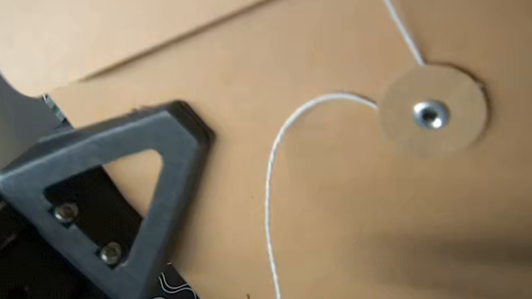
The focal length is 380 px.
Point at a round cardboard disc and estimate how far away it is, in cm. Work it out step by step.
Location: (435, 89)
Edges: (378, 110), (487, 110)
Apparent size = 487 - 378 = 109 px
Physical size ~ 2.2 cm
Distance = focal length * physical size / apparent size = 380 * 2.2 / 109 = 7.7 cm
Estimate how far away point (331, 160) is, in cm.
9.6
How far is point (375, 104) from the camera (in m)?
0.084
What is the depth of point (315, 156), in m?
0.097
